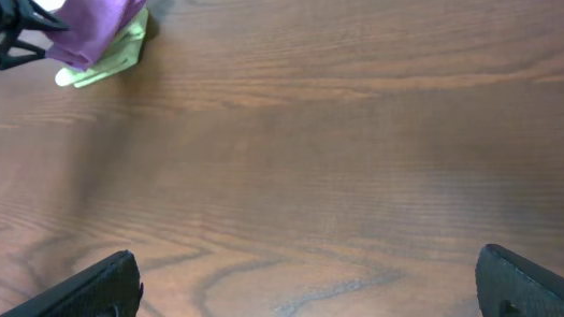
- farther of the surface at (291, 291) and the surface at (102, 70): The surface at (102, 70)
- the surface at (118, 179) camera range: 485 mm
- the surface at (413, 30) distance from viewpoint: 383 mm
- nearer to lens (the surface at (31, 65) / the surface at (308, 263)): The surface at (308, 263)
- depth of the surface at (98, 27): 555 mm
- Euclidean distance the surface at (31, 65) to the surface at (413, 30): 801 mm
